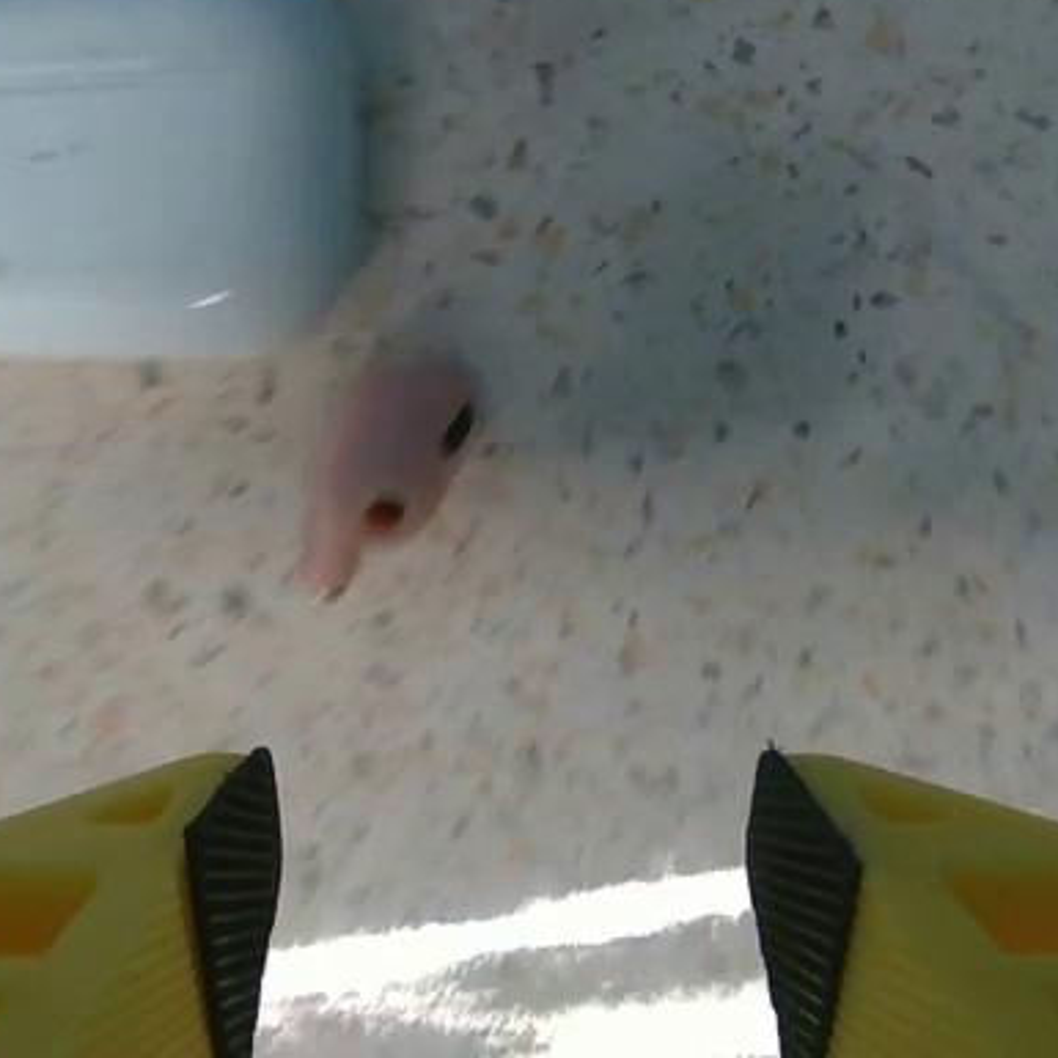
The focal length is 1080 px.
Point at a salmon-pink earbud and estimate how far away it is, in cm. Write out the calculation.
Location: (397, 438)
Opposite edges: (317, 597), (435, 362)
Size in pixels = sqrt((435 - 317)**2 + (597 - 362)**2) = 263 px
Physical size ~ 3.3 cm
Depth = focal length * physical size / size in pixels = 1080 * 3.3 / 263 = 13.6 cm
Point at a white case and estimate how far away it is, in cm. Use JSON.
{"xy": [111, 149], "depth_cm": 11.1}
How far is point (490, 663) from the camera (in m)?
0.131
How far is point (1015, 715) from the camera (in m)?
0.119
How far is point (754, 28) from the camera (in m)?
0.116
